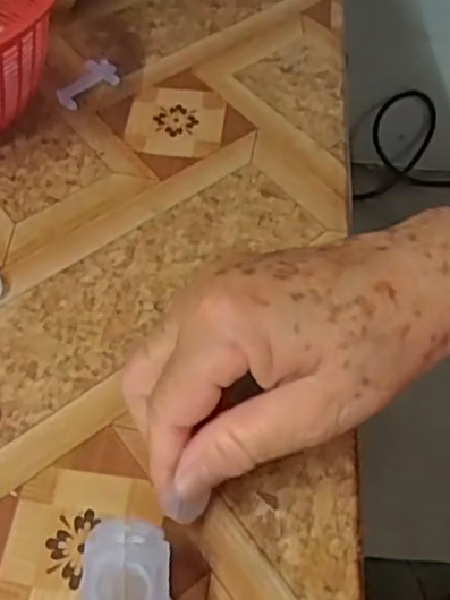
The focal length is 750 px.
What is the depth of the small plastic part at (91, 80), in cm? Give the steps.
Edges: (58, 101), (115, 66)
Actual size ≈ 4.3 cm
Size in pixels = sqrt((115 - 58)^2 + (101 - 66)^2) = 67 px
Depth = focal length * actual size / size in pixels = 750 * 4.3 / 67 = 48.1 cm
